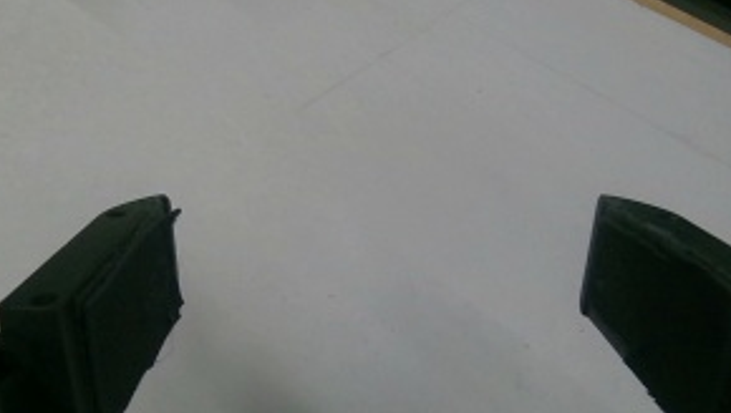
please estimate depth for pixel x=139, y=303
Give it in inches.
3.2

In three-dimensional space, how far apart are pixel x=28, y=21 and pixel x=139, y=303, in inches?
6.7

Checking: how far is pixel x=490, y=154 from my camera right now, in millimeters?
224

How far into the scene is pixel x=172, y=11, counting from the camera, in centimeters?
22.8

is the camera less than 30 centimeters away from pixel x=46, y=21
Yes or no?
Yes.

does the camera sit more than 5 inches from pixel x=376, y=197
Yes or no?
Yes.

